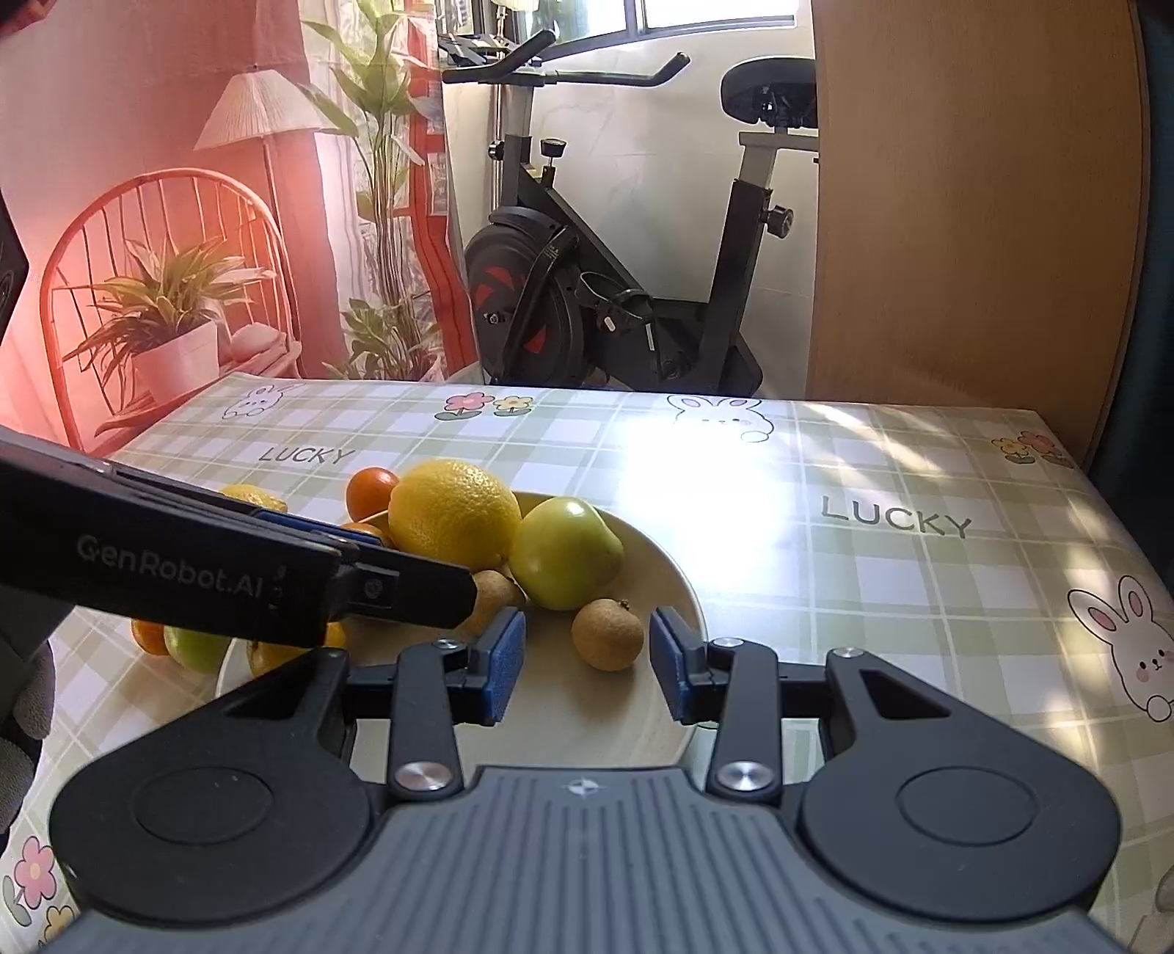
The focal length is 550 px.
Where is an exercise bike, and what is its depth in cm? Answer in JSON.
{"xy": [560, 310], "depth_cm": 112.3}
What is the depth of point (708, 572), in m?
0.24
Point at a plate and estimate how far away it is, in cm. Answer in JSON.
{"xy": [569, 713], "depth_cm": 18.4}
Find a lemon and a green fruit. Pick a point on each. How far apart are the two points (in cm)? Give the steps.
Lemon: pixel (450, 511), depth ≈ 21.5 cm
Green fruit: pixel (564, 555), depth ≈ 20.6 cm
Gap across the image ≈ 4.9 cm
Depth gap = 21.5 - 20.6 = 0.9 cm
Straight-line distance = √(gap across the image² + depth gap²) = √(4.9² + 0.9²) = 5.0 cm
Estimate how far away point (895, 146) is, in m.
0.33
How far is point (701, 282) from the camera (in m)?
1.19
